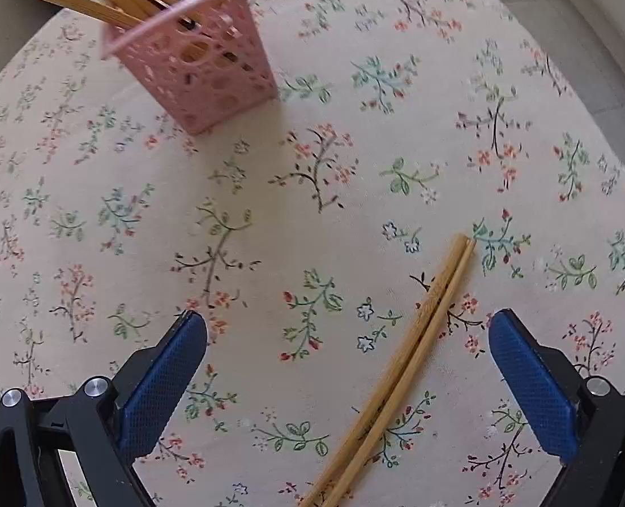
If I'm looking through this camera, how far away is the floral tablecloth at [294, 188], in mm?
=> 206 mm
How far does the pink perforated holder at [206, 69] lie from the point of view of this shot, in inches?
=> 6.5 in
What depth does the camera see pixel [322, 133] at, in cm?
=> 20.9 cm
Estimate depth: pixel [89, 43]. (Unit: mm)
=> 244 mm
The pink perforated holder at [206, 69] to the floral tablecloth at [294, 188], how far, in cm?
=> 8.7 cm
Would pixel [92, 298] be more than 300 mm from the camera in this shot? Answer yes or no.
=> No
